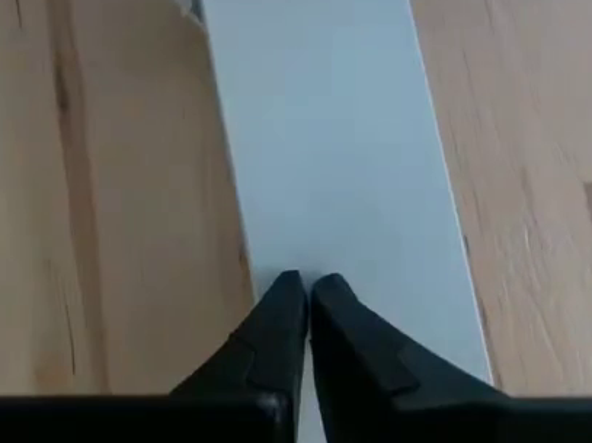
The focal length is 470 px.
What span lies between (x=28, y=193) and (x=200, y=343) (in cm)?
7.0

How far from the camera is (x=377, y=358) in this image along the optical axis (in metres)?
0.069

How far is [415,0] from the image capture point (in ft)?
0.492

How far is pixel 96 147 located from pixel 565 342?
6.11 inches

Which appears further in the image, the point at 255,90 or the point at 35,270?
the point at 35,270

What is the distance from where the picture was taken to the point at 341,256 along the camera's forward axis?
0.101 metres

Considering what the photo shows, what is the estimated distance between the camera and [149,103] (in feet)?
0.469

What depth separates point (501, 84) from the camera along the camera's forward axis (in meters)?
0.151

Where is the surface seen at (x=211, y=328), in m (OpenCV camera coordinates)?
(-0.026, 0.032, 0.142)

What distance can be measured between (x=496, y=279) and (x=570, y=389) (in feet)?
0.132

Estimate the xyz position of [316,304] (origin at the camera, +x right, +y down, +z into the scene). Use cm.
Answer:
(0.4, 1.6, 9.2)

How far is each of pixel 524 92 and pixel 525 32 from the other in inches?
0.75

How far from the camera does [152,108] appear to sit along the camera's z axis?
143mm

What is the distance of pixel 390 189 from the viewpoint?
0.103 metres

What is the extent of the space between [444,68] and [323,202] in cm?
7.6

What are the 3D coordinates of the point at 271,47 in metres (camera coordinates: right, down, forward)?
(-0.006, -0.039, 0.104)

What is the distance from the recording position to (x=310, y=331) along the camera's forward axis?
9.4cm

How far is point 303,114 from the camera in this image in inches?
4.07

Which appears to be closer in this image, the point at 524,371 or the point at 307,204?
the point at 307,204

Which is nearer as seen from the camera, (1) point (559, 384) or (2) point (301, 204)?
(2) point (301, 204)

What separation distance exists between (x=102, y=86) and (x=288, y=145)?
0.075 meters
